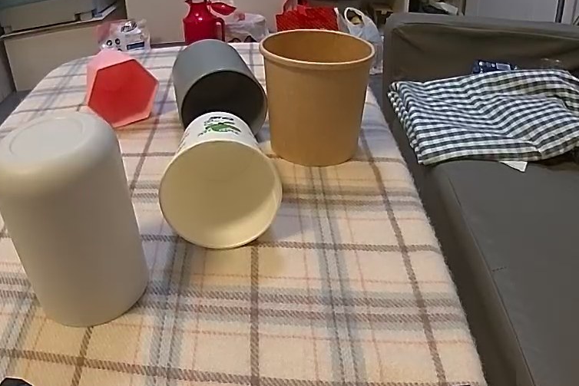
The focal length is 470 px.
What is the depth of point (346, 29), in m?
1.709
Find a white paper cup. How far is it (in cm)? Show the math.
Pixel: (220, 186)
Opposite edges: (172, 158), (276, 210)
Size in pixels = sqrt((276 - 172)^2 + (210 - 158)^2) = 116 px
True size ≈ 7.1 cm
Depth = focal length * true size / size in pixels = 470 * 7.1 / 116 = 28.8 cm
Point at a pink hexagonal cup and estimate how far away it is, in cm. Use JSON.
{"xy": [123, 89], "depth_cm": 41.4}
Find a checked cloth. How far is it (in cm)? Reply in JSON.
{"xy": [516, 112], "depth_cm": 77.1}
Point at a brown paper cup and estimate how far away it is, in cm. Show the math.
Pixel: (316, 95)
Opposite edges: (267, 97), (364, 97)
Size in pixels = 364 - 267 = 97 px
True size ≈ 7.2 cm
Depth = focal length * true size / size in pixels = 470 * 7.2 / 97 = 34.9 cm
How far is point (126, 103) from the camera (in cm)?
42.4
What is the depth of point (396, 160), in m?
0.366
